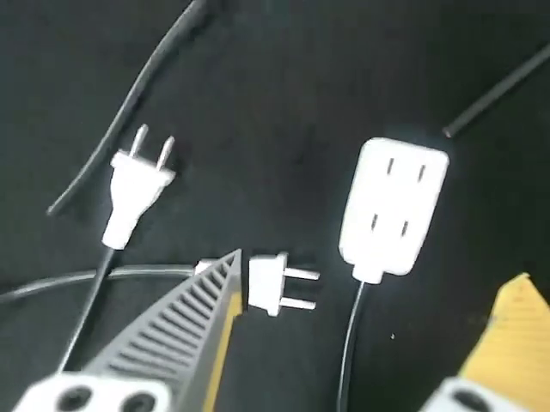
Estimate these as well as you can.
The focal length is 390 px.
Can you tell how far the point at (x=504, y=17) is from the camera? Report lengths in inches. Answer: about 6.3 in
Identify the one closer to the camera: the outlet socket at pixel (x=394, y=202) or the point at (x=220, y=104). Answer: the outlet socket at pixel (x=394, y=202)
what is distance between the loose plug at pixel (x=273, y=286) and the outlet socket at pixel (x=394, y=202)
Report lengths in inches. Answer: about 2.3 in
depth from camera for the point at (x=292, y=269)
Report lengths in inches. Answer: about 6.5 in
The point at (x=449, y=233) further away than the point at (x=210, y=270)? Answer: yes
Camera-to-point at (x=536, y=79) range? Report lengths in inches. Answer: about 6.3 in
Estimate the camera's range to the loose plug at pixel (x=273, y=286). Report lengths in inches. Answer: about 6.4 in
Give me the range from the camera to the point at (x=316, y=68). Report lengths in inches. Answer: about 6.5 in
